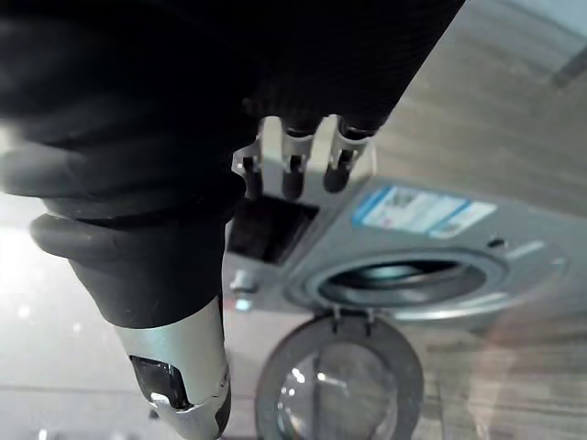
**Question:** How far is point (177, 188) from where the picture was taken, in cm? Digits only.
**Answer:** 5.3

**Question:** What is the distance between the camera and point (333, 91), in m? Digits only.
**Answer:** 0.069

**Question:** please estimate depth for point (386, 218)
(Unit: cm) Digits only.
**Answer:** 31.2

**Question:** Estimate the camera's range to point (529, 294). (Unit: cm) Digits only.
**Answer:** 53.7

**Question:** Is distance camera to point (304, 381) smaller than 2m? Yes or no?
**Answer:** Yes.

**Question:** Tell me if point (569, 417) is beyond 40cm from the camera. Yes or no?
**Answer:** Yes.

